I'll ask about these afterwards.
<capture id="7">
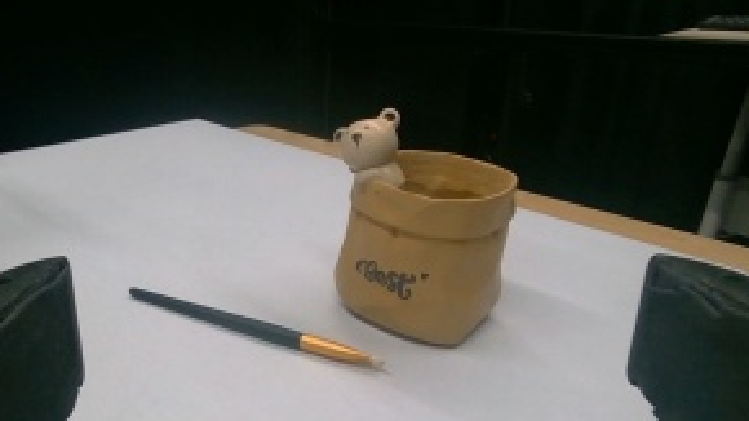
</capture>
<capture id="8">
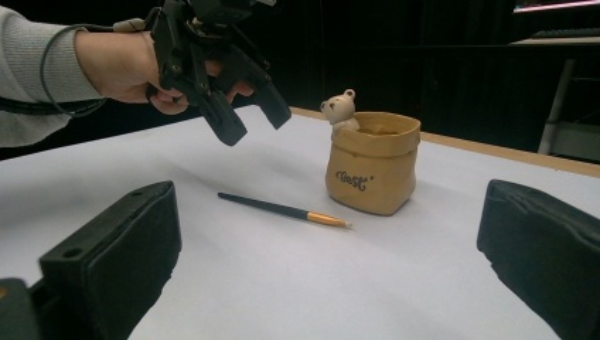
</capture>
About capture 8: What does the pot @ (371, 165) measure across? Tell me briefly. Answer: About 7.7 centimetres, judging by the image.
